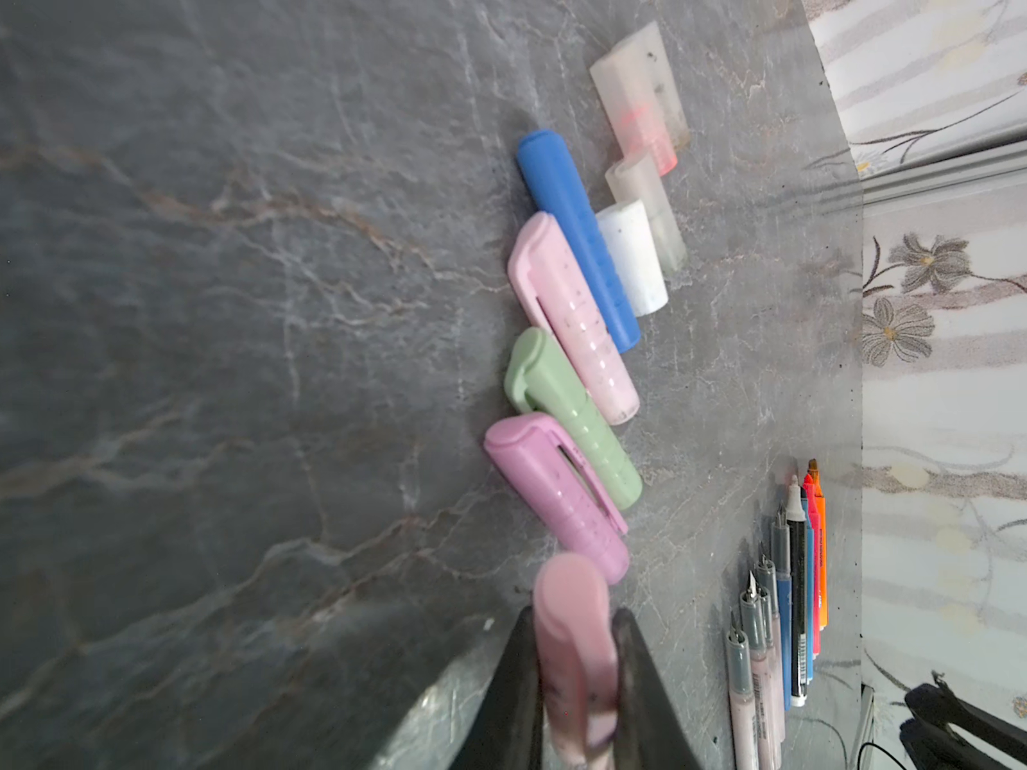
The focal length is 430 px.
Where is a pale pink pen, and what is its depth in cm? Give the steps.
Pixel: (577, 653)
Endpoints: (540, 667), (617, 656)
Span in the image = sqrt((617 - 540)**2 + (667 - 656)**2) = 78 px
Real span ~ 1.4 cm
Depth = focal length * real span / span in the image = 430 * 1.4 / 78 = 7.7 cm
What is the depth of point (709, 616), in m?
0.193
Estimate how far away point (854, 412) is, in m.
0.537
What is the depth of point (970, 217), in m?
0.608
